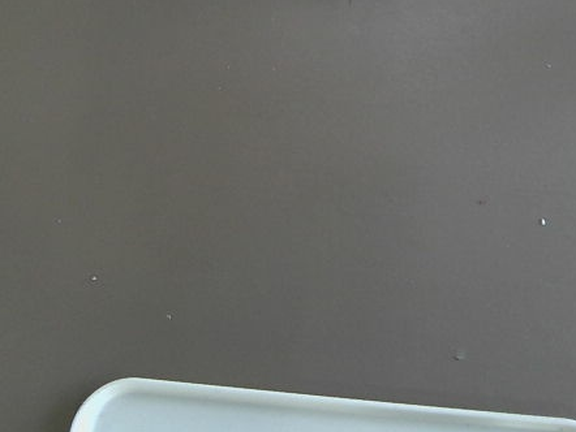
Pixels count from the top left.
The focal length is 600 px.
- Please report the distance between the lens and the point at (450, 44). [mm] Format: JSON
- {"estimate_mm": 391}
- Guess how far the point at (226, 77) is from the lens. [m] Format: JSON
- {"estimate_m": 0.389}
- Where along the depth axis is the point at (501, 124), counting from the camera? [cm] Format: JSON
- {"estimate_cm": 38.2}
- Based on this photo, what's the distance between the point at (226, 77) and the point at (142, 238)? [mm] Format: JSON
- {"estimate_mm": 117}
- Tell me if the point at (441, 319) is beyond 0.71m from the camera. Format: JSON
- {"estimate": false}
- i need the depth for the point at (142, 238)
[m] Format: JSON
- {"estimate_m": 0.373}
